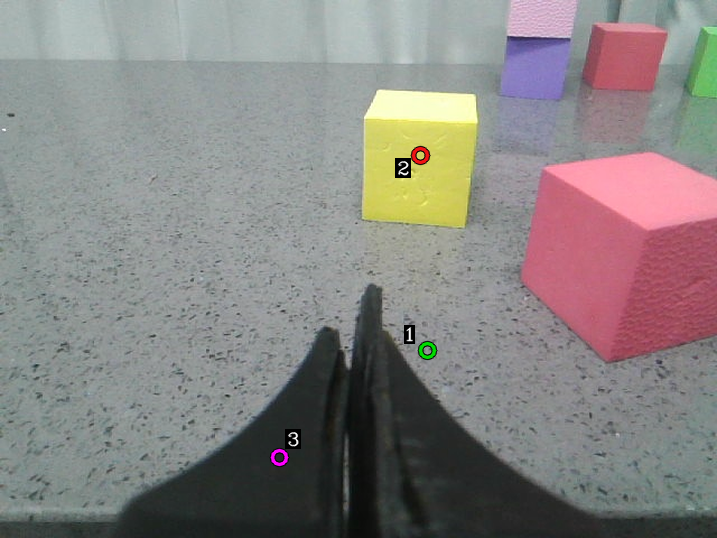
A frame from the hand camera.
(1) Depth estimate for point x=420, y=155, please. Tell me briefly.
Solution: About 0.30 m from the camera.
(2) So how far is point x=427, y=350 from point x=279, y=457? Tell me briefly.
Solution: Just about 0.16 m.
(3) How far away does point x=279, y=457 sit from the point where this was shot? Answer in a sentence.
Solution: It's roughly 0.07 m from the lens.
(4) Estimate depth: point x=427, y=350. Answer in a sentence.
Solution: It's 0.22 m away.
